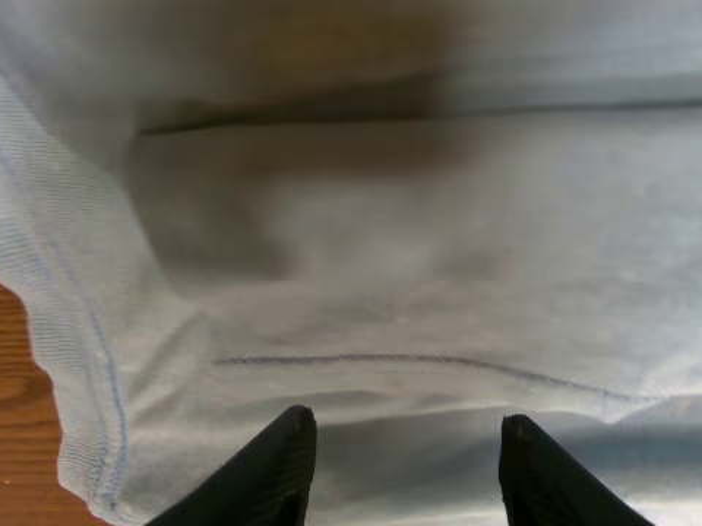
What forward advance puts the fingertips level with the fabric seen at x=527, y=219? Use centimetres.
3.2 centimetres
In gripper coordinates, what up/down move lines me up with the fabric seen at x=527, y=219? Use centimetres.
up: 3.3 centimetres
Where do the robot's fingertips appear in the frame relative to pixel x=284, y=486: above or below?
above
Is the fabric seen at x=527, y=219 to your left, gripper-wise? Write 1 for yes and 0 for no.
0
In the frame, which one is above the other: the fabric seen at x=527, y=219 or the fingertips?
the fabric seen at x=527, y=219
